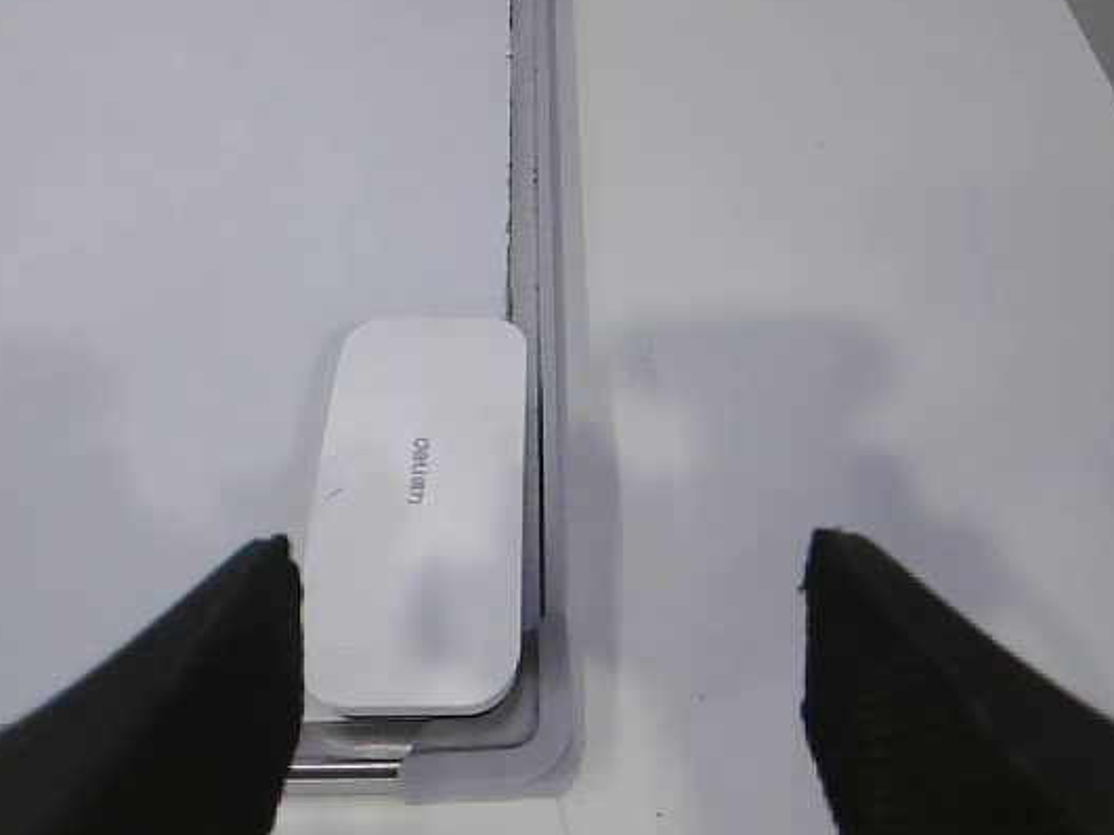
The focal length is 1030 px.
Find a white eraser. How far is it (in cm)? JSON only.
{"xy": [414, 557], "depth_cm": 28.6}
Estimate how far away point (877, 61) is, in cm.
48.1
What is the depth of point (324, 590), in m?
0.281
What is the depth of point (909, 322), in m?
0.392
